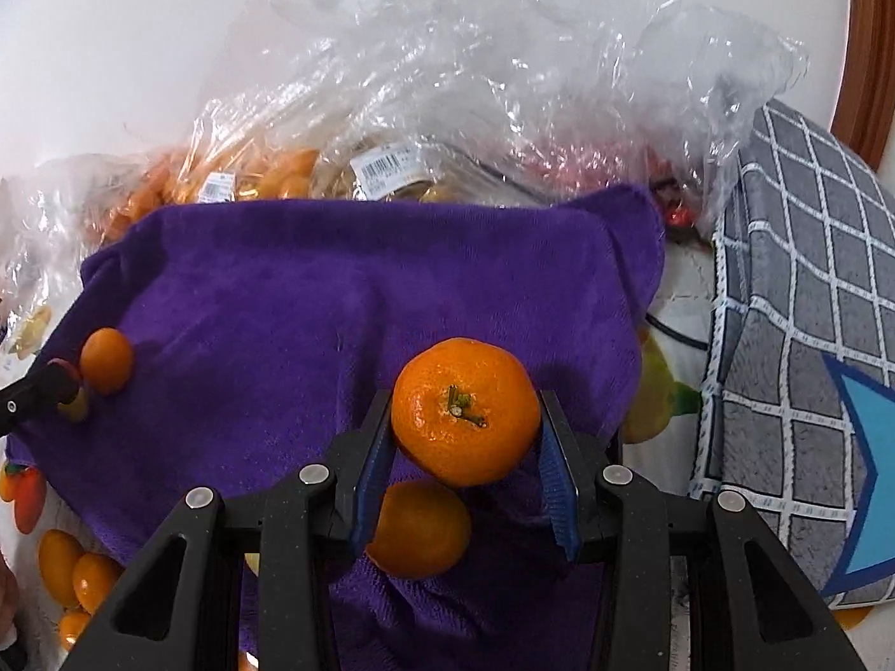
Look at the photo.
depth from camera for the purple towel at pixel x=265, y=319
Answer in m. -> 0.194 meters
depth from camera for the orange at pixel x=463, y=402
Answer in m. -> 0.096 meters
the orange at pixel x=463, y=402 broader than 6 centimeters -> no
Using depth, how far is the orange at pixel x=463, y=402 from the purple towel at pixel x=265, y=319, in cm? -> 14.7 centimeters
